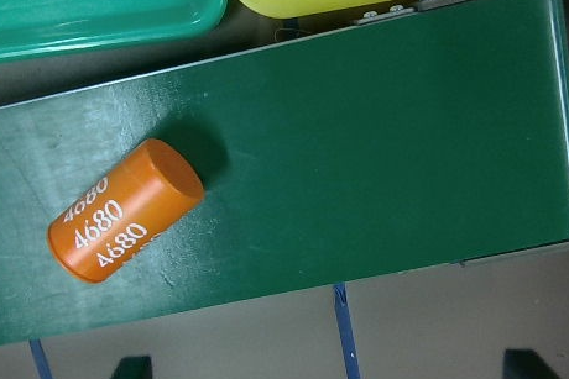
Okay, and how long is the orange cylinder @ (154,187)?

Roughly 91 millimetres

need width of the orange cylinder @ (154,187)

Roughly 44 millimetres

